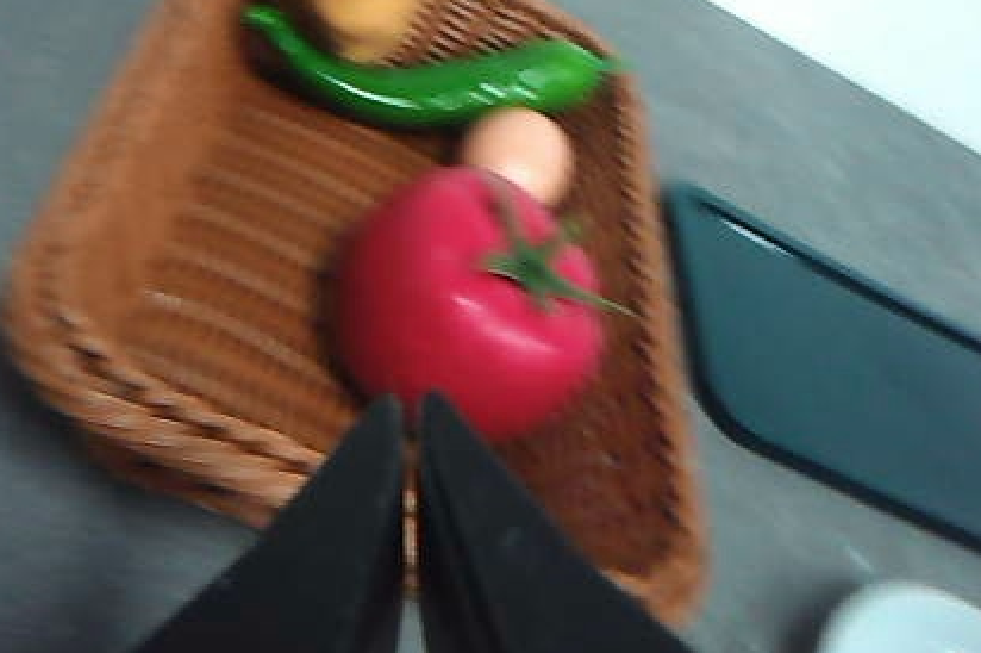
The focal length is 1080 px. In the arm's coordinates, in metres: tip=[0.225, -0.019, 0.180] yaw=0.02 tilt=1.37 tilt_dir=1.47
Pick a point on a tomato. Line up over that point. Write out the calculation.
Tomato: pixel (465, 299)
Spot straight below the gripper: below the image
Error right in the image ≈ 0.063 m
Error up in the image ≈ 0.143 m
Image right, in the arm's axes = (cos(yaw), sin(yaw)) = (cos(0.02), sin(0.02)) = (1.000, 0.020)
Image up, in the arm's axes = (-sin(yaw), cos(yaw)) = (-0.020, 1.000)
Move = error right × image right + error up × image up = 0.063 × (1.000, 0.020) + 0.143 × (-0.020, 1.000) = (0.060, 0.144) m
Target = tip + move = (0.225, -0.019) + (0.060, 0.144) = (0.285, 0.125) m
Length of the move = √(0.060² + 0.144²) = 0.156 m
Lined up already (within 0.02 m)? 0.156 ≥ 0.02, so no
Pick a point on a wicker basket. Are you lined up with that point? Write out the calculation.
Wicker basket: pixel (144, 284)
Spot straight below the gripper: below the image
Error right in the image ≈ -0.015 m
Error up in the image ≈ 0.165 m
Image right, in the arm's axes = (cos(yaw), sin(yaw)) = (cos(0.02), sin(0.02)) = (1.000, 0.020)
Image up, in the arm's axes = (-sin(yaw), cos(yaw)) = (-0.020, 1.000)
Move = error right × image right + error up × image up = -0.015 × (1.000, 0.020) + 0.165 × (-0.020, 1.000) = (-0.018, 0.165) m
Target = tip + move = (0.225, -0.019) + (-0.018, 0.165) = (0.207, 0.146) m
Length of the move = √((-0.018)² + 0.165²) = 0.166 m
Lined up (within 0.02 m)? 0.166 ≥ 0.02, so no
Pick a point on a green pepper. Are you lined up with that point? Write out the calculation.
Green pepper: pixel (429, 86)
Spot straight below the gripper: below the image
Error right in the image ≈ 0.067 m
Error up in the image ≈ 0.296 m
Image right, in the arm's axes = (cos(yaw), sin(yaw)) = (cos(0.02), sin(0.02)) = (1.000, 0.020)
Image up, in the arm's axes = (-sin(yaw), cos(yaw)) = (-0.020, 1.000)
Move = error right × image right + error up × image up = 0.067 × (1.000, 0.020) + 0.296 × (-0.020, 1.000) = (0.061, 0.297) m
Target = tip + move = (0.225, -0.019) + (0.061, 0.297) = (0.286, 0.278) m
Length of the move = √(0.061² + 0.297²) = 0.303 m
Lined up (within 0.02 m)? 0.303 ≥ 0.02, so no
